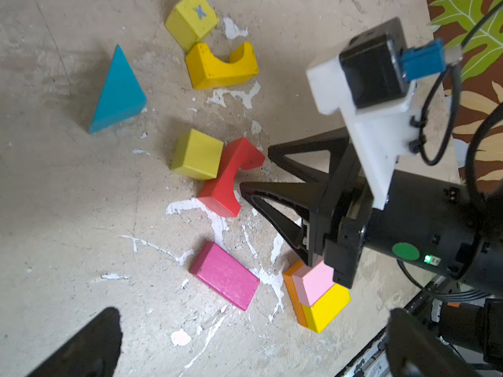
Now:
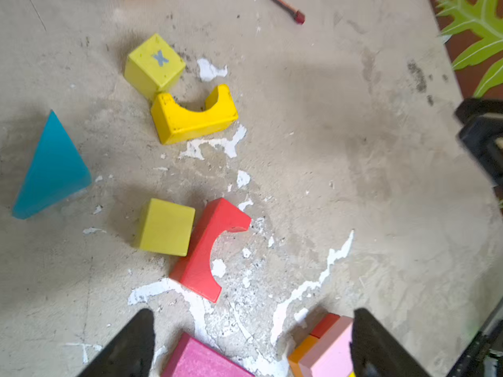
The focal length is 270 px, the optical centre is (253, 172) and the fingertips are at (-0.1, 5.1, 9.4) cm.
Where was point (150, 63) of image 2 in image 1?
[191, 15]
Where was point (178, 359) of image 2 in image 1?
[204, 257]
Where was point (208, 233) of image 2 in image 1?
[232, 164]
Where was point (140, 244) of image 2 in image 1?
[183, 164]
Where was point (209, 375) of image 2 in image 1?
[226, 273]
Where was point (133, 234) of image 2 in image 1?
[171, 160]
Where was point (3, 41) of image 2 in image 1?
out of view
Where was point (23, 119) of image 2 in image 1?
[85, 51]
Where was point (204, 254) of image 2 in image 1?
[227, 183]
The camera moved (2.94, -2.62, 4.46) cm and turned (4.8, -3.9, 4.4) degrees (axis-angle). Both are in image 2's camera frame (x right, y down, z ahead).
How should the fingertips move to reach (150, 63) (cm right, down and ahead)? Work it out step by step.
Same point in image 1: (191, 15)
Lens distortion: small
With the camera's turn undone = (191, 15) rotated by (-4.8, 3.9, -4.4) degrees = (202, 50)
Shift in x = 202 - 150 = 52 px
Pixels from centre = 202 - 253 = -51 px
Depth = (focal length · move right - pixels from centre · move ahead) / shift = (270 · 2.94 - (-51) · 4.46) / 52 = (793.8 - (-227.46)) / 52 = 1021.26 / 52 = 19.6 cm
Right of the camera ≈ -7.5 cm
Down from the camera ≈ -7.4 cm
From the fingertips = (right, down, depth) - fingertips = (-7.5, -7.4, 19.6) - (-0.1, 5.1, 9.4) = (-7.4, -12.5, 10.2) cm
Between the fingers? no
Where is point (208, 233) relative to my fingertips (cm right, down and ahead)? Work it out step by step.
Same point in image 1: (232, 164)
Lens distortion: small, but non-square pixels can throw off triangulation
Estimated depth ≈ 18.4 cm
Right of the camera ≈ -3.1 cm
Down from the camera ≈ 3.9 cm
From the fingertips = (right, down, depth) - fingertips = (-3.1, 3.9, 18.4) - (-0.1, 5.1, 9.4) = (-3.0, -1.2, 9.0) cm
Between the fingers? no
